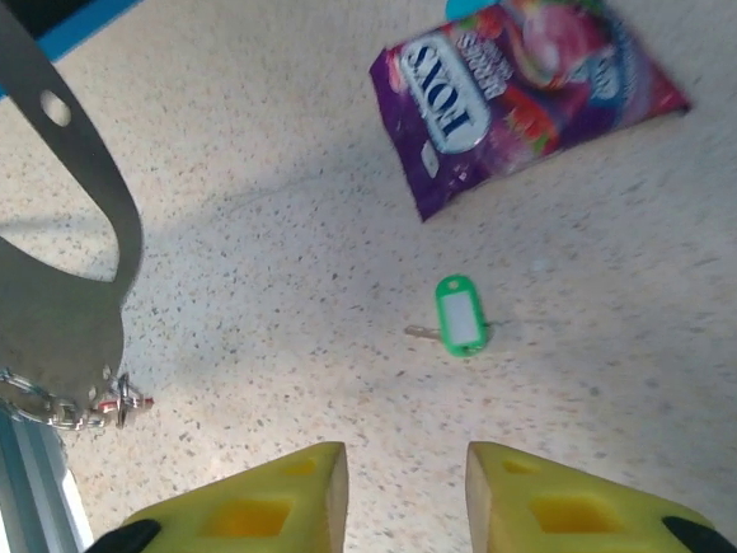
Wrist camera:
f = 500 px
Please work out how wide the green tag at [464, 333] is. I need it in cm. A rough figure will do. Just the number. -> 2
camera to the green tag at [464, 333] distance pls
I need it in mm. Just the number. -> 262
